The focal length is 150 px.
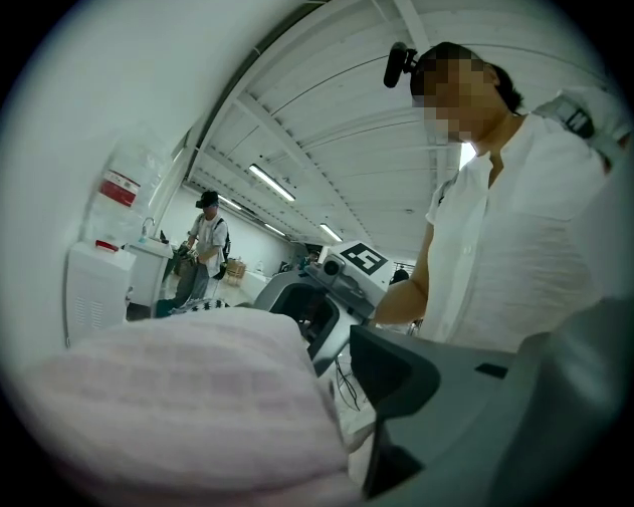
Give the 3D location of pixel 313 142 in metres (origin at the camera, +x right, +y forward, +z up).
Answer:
(-0.042, 1.951, 1.657)

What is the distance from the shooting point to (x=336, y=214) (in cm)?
404.7

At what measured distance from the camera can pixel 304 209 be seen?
4.389 meters

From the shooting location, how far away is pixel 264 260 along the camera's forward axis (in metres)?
5.434

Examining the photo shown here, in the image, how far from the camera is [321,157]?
2224 millimetres

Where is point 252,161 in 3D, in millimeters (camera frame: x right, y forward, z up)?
(-1355, 2775, 1964)

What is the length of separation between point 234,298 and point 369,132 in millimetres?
4304

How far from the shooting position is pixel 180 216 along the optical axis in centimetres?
394.8

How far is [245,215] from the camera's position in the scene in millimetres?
4917

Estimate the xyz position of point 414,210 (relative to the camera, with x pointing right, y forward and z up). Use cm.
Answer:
(192.1, 263.7, 85.5)

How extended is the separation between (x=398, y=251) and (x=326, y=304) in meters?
5.379

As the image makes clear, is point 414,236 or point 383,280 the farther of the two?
point 414,236

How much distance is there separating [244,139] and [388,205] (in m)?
3.011

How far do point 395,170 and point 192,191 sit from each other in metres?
5.860

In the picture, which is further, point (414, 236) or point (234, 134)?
point (414, 236)

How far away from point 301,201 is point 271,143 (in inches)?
74.43

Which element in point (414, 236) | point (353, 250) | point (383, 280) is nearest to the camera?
point (383, 280)

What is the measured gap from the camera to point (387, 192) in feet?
8.164

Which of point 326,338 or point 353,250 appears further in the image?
point 353,250

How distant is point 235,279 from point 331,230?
3518 millimetres

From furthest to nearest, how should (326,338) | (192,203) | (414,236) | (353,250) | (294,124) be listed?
(192,203) > (414,236) > (294,124) > (353,250) > (326,338)

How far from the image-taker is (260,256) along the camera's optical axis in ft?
17.566

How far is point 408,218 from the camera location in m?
2.969
